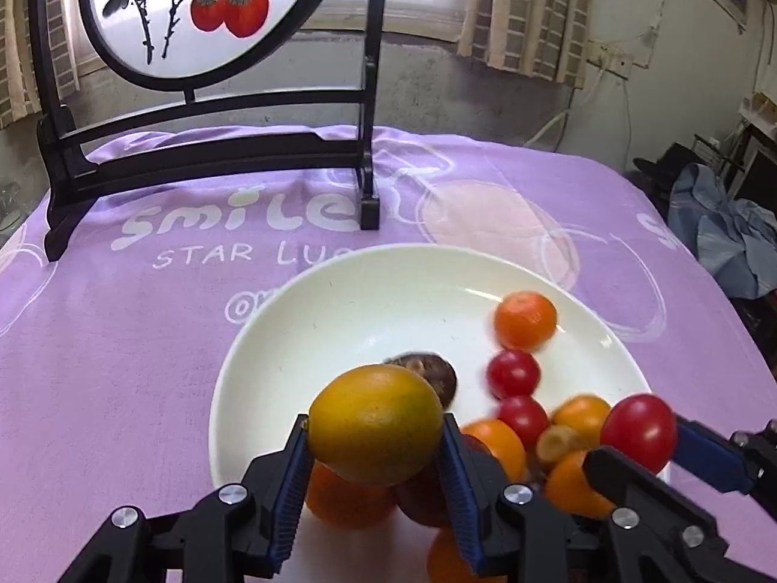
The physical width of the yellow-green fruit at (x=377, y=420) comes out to 3.9 centimeters.
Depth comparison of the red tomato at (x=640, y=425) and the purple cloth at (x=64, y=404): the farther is the purple cloth.
